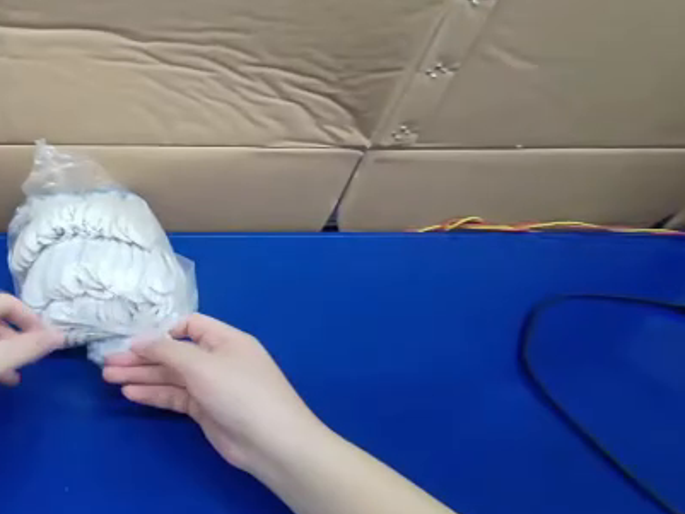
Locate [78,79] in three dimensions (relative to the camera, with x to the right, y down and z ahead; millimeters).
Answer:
(-187, -189, 395)

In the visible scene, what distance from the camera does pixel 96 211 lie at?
373 millimetres

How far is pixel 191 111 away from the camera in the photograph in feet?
1.54

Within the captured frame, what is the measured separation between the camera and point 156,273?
36.3 centimetres

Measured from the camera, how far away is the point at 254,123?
51.0cm

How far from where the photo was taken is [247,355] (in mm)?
348

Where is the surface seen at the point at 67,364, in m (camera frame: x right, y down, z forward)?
(-0.169, 0.105, 0.356)

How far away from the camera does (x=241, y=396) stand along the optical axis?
1.038ft

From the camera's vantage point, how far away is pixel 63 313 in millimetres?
339

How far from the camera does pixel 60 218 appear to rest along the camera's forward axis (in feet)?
1.18

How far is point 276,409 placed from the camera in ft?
1.04

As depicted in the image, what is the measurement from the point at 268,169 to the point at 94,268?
263mm

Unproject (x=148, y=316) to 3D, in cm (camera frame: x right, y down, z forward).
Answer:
(-11.2, 5.7, 35.9)
